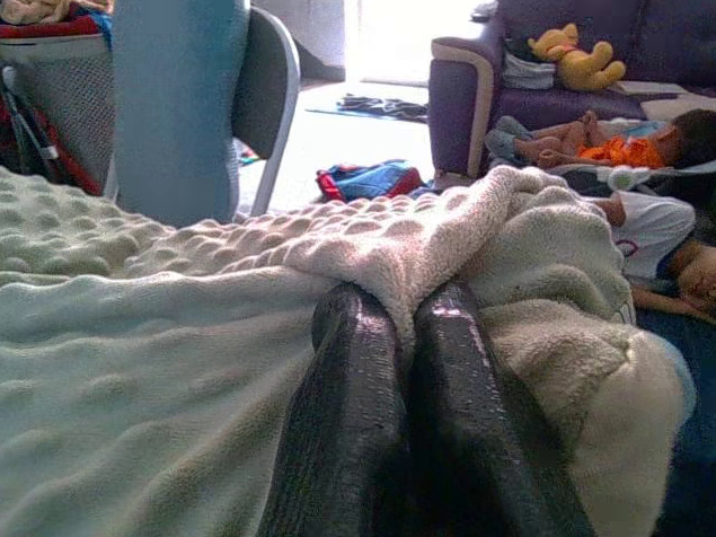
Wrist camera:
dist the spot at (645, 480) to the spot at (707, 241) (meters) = 1.069
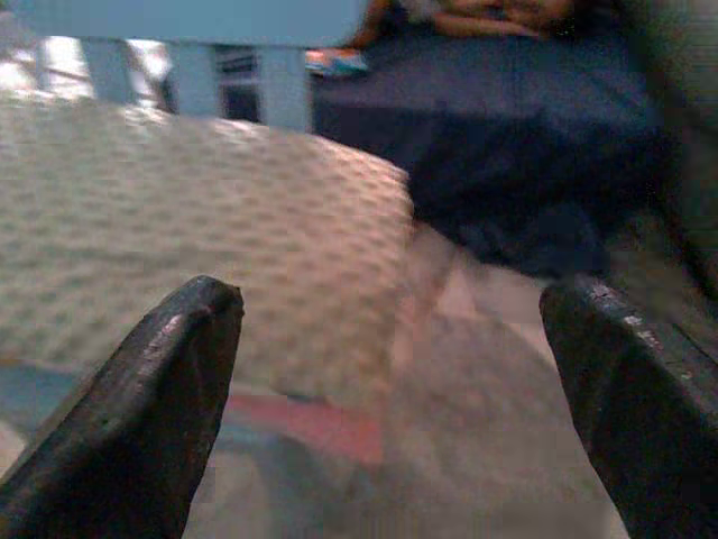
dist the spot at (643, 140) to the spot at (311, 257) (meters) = 0.719
